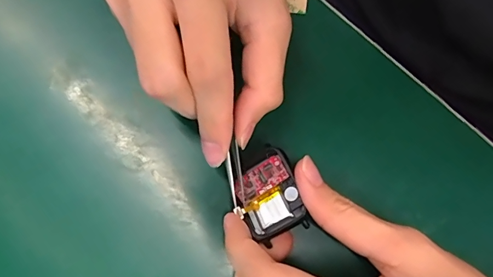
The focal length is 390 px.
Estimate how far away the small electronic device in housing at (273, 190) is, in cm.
20.8
